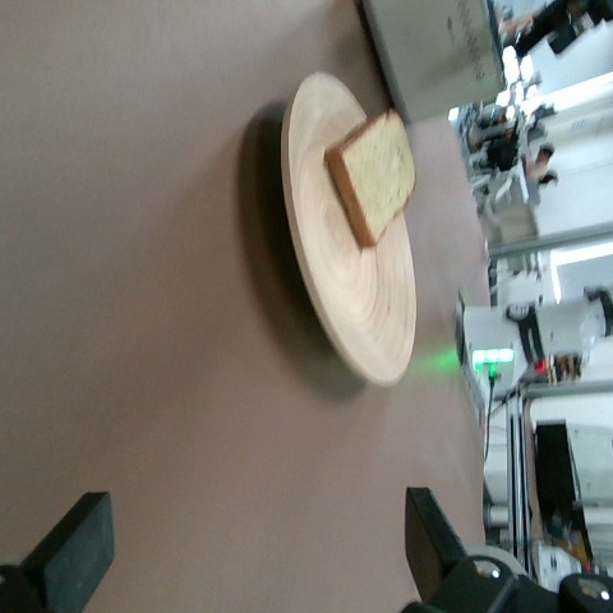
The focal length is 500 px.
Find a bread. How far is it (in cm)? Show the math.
Position in the image: (372, 169)
Edge pixels: (358, 127), (394, 217)
Span in the image = √((394 − 358)² + (217 − 127)²) = 97 px
True span ≈ 10.4 cm
Depth = focal length × true span / span in the image = 500 × 10.4 / 97 = 53.6 cm
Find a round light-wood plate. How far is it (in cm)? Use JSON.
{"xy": [360, 287], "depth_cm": 51.3}
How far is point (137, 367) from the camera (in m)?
0.257
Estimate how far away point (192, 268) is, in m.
0.308
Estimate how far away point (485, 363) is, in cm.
98.7
